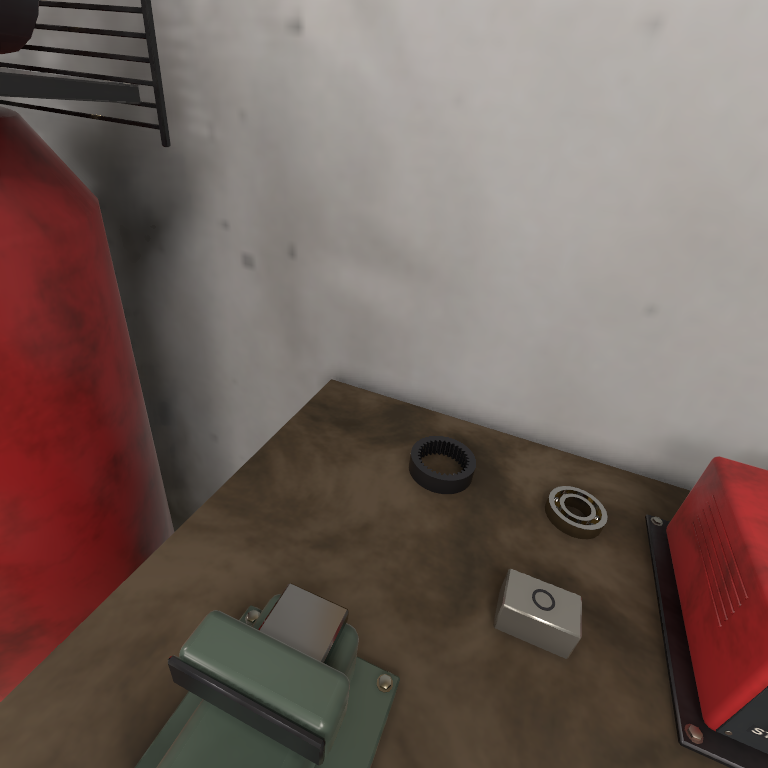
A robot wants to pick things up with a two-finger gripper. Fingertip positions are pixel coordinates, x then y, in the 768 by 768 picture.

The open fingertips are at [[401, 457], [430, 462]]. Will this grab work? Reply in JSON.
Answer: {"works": true}

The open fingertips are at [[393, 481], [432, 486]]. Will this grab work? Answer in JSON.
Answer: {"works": false, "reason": "finger_hits_object"}

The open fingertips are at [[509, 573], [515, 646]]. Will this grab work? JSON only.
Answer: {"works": true}

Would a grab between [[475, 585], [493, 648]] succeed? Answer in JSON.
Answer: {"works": false, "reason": "slips"}

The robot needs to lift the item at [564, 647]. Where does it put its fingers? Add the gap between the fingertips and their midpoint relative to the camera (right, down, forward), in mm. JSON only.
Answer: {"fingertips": [[500, 572], [525, 651]], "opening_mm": 89, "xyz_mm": [142, 249, 489]}

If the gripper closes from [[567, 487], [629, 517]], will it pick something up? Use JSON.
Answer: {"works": false, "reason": "slips"}

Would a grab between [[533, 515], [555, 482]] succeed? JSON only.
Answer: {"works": false, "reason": "slips"}

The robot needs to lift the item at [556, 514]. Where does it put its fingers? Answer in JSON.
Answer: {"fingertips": [[543, 498], [606, 531]]}

